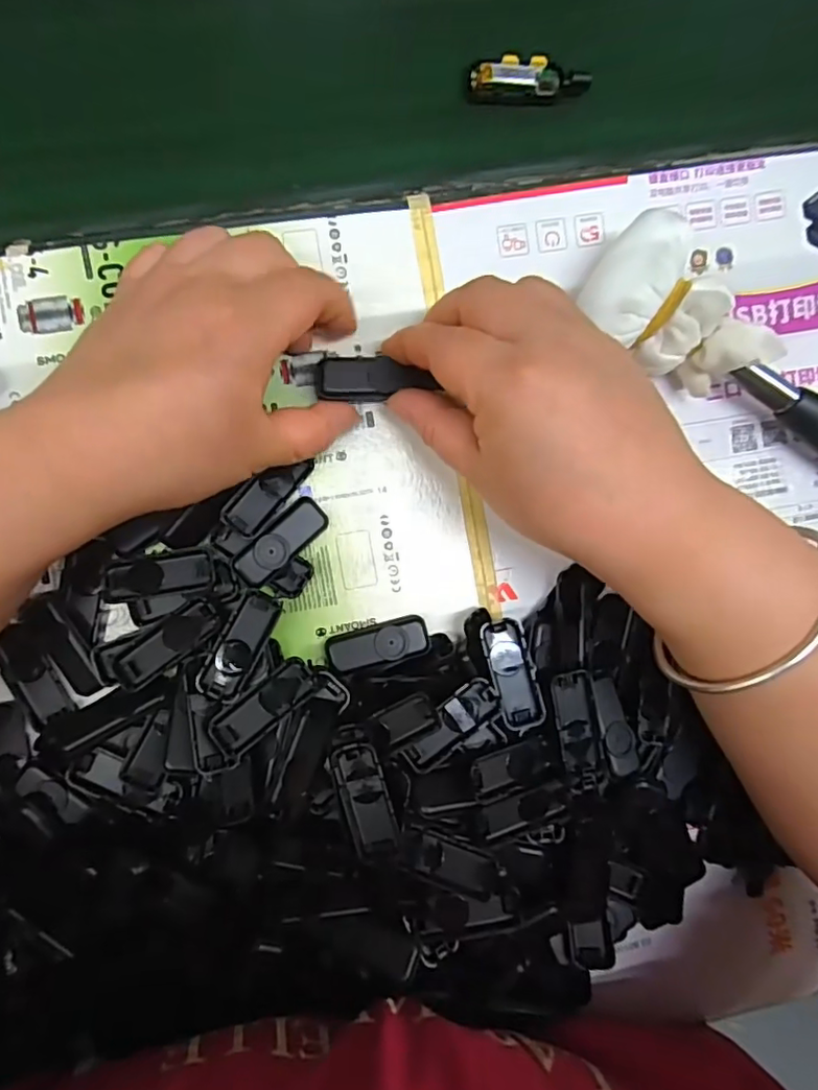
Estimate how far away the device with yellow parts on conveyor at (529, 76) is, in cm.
27.9
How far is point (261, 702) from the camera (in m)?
0.241
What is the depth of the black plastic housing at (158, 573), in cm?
24.9
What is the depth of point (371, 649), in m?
0.260
